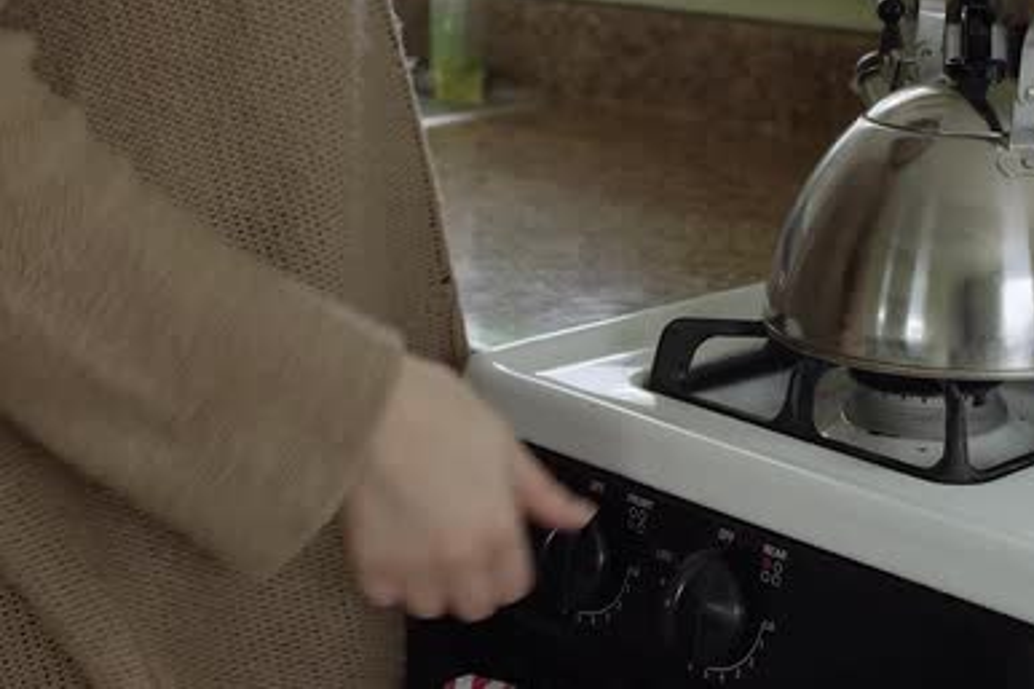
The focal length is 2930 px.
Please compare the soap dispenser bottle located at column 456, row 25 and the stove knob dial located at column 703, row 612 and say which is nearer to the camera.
the stove knob dial
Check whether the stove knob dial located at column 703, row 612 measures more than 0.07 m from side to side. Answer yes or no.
no
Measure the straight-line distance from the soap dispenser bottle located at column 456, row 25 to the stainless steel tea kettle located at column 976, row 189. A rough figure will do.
1.0 m
